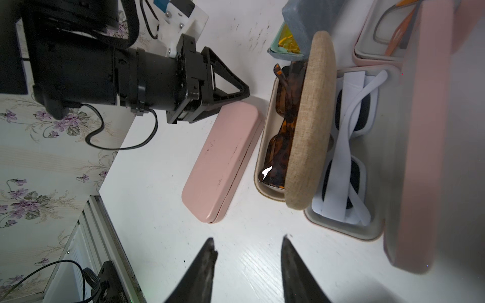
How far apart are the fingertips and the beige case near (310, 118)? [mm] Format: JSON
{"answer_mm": 104}
